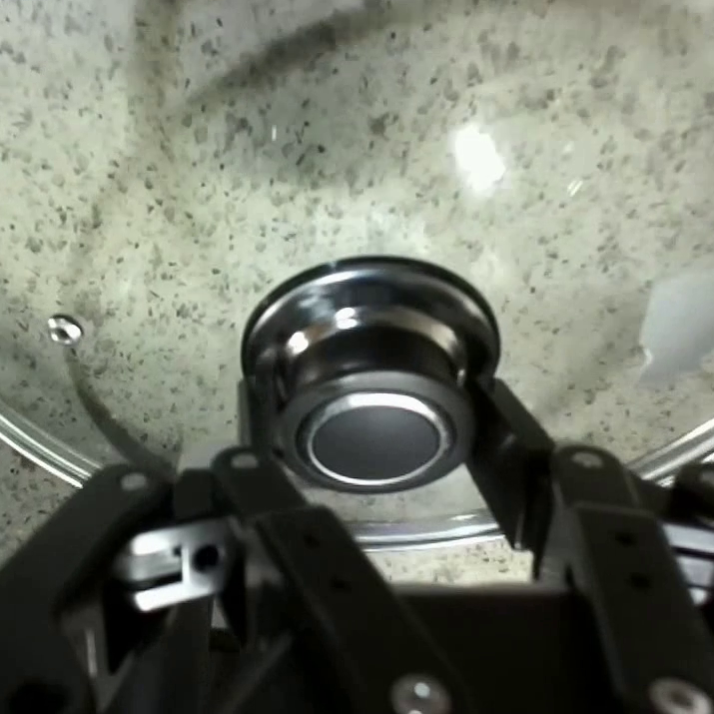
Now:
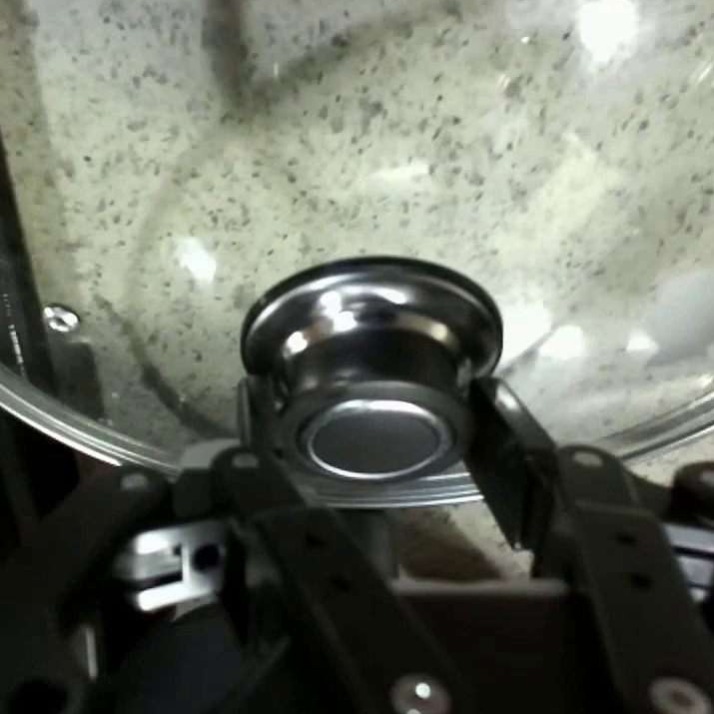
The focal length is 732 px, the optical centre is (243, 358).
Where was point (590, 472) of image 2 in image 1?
on the gripper
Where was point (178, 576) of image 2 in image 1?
on the gripper
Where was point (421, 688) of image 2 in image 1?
on the gripper
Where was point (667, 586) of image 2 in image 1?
on the gripper
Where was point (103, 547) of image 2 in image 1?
on the gripper
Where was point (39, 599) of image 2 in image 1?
on the gripper
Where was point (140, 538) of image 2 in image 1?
on the gripper
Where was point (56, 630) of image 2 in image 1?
on the gripper
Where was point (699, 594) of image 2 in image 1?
on the gripper
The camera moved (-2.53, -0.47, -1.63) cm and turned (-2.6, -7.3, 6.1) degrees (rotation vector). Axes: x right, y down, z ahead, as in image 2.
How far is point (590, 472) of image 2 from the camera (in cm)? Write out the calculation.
In image 1: it moves with the camera, so can't triangulate
Depth ≈ 12.1 cm
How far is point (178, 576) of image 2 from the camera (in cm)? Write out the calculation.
In image 1: it moves with the camera, so can't triangulate
Depth ≈ 11.9 cm
